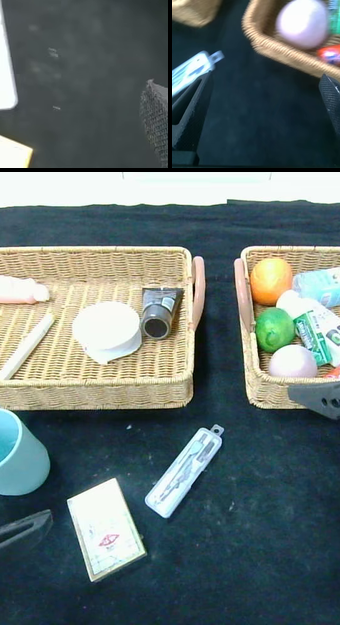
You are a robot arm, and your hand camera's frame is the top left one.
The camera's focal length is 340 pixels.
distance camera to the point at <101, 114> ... 36.4 centimetres
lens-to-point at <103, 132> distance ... 35.6 centimetres
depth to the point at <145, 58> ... 42.1 centimetres
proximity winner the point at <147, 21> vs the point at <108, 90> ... the point at <108, 90>
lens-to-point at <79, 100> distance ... 35.8 centimetres
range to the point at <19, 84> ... 33.4 centimetres
